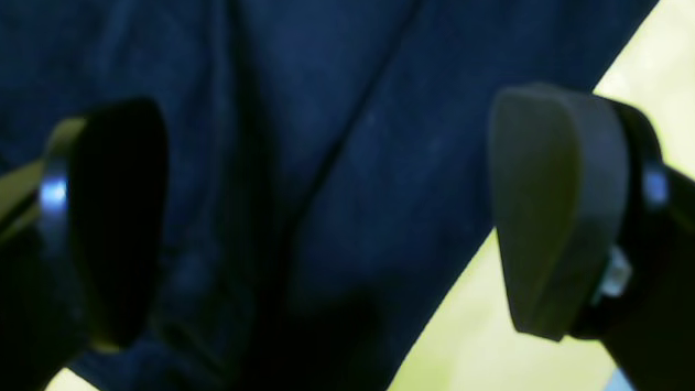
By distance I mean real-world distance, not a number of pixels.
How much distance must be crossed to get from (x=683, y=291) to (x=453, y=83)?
133 millimetres

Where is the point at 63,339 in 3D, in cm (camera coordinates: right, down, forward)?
(-4.1, 2.1, 8.8)

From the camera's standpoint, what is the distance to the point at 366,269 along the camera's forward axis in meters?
0.190

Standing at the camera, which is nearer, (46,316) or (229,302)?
(46,316)

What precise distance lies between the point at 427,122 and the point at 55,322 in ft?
0.446

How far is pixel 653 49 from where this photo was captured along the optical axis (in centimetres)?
24.8

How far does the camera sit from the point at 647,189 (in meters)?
0.079

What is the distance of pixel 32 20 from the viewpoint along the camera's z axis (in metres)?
0.141

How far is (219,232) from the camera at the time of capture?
170 mm

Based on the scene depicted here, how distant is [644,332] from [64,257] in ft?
0.259

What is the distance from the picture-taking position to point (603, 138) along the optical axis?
8.0cm

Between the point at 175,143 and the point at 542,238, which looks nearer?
the point at 542,238

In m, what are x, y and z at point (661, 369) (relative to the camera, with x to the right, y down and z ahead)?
(0.042, 0.023, 0.081)

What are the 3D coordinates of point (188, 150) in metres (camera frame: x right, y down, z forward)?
(-0.044, -0.013, 0.164)

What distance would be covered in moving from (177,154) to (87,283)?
84mm

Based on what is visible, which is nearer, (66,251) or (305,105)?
(66,251)

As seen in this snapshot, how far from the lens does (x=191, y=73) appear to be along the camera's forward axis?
0.161m

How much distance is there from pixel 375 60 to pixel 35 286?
0.129m

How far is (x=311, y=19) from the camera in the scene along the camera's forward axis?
17.4cm

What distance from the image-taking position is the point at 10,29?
13.9cm

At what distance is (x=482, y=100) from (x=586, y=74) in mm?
55
